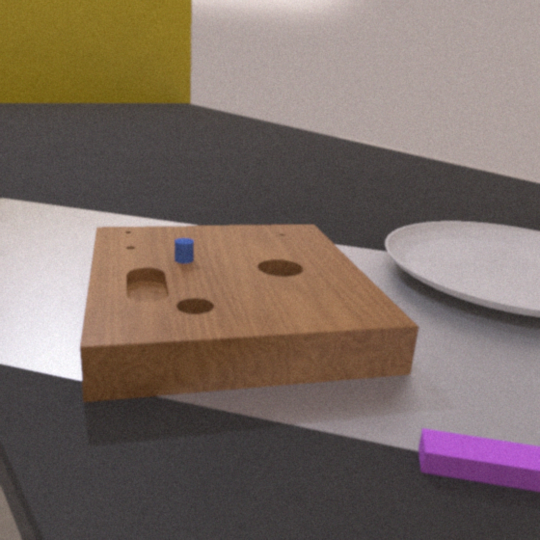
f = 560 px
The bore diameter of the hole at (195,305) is 2 cm.
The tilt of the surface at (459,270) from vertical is 90°.
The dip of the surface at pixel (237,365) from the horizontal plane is 90°.
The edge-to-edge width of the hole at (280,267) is 3 cm.
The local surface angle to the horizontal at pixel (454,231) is 29°.
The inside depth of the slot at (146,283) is 1 cm.
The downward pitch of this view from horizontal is 22°.
